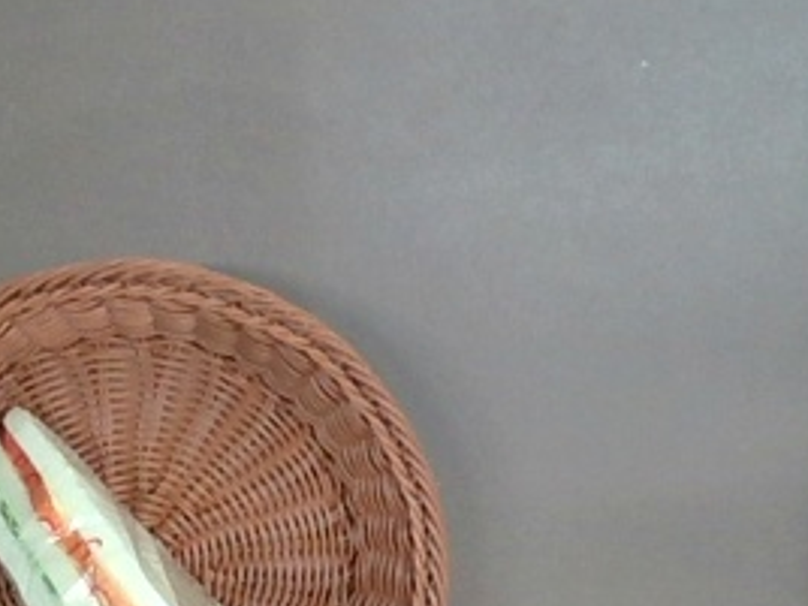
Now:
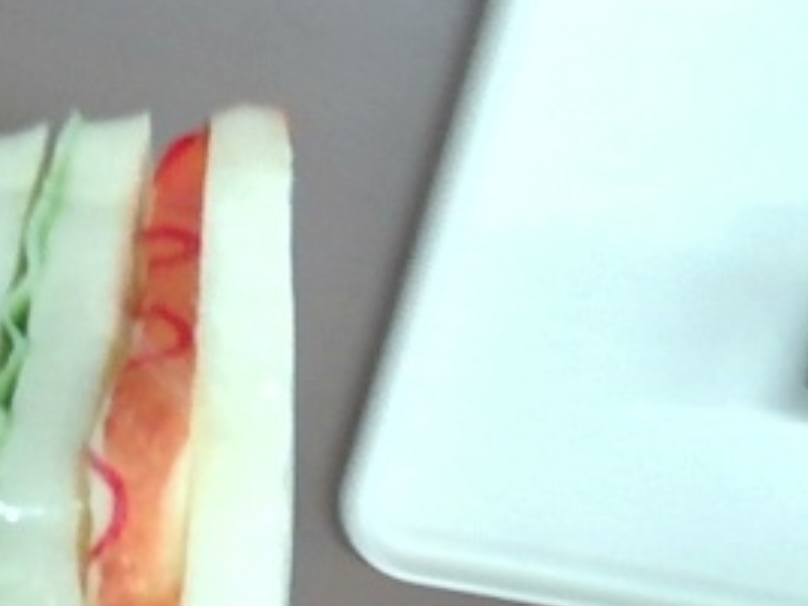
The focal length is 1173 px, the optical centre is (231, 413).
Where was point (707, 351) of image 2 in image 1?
out of view
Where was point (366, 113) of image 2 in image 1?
out of view
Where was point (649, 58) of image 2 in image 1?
out of view
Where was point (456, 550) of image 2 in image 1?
out of view
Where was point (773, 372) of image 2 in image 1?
out of view
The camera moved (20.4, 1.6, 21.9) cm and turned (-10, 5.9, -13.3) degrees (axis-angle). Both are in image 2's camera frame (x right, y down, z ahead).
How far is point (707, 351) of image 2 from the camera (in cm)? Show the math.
Match in image 1: out of view, so can't triangulate
Estimated depth ≈ 44.0 cm
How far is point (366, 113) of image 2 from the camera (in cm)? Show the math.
Match in image 1: out of view, so can't triangulate
Estimated depth ≈ 39.5 cm
